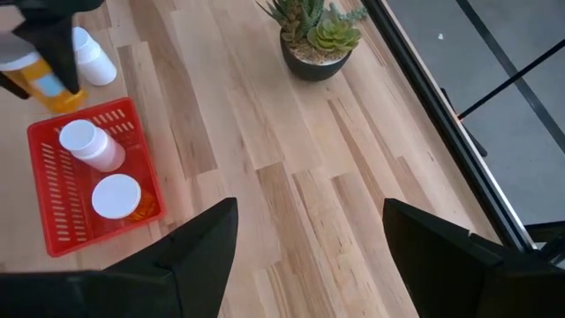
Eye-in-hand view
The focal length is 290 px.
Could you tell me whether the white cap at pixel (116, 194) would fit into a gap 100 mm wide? yep
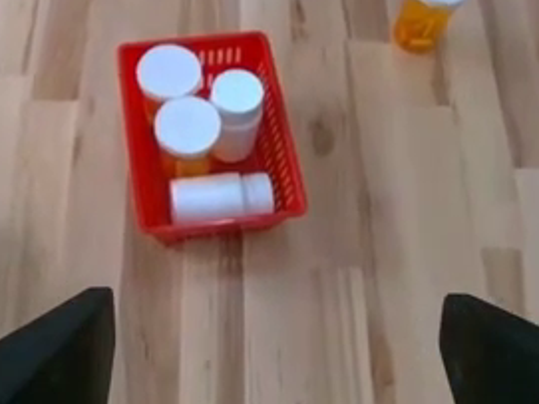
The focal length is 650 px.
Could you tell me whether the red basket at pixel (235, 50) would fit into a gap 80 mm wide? nope
